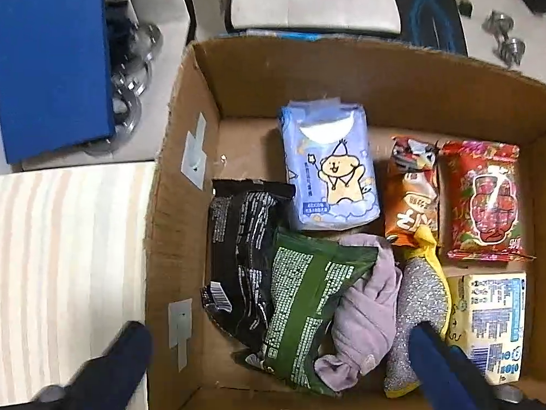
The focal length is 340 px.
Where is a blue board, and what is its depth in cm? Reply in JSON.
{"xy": [50, 55], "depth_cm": 49.5}
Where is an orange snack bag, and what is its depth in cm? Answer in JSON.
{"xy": [412, 196], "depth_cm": 22.6}
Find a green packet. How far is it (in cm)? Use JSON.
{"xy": [308, 300], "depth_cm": 21.0}
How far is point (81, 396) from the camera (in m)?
0.067
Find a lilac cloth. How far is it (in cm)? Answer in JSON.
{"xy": [365, 310], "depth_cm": 22.3}
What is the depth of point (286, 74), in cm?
22.1
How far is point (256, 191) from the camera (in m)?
0.233
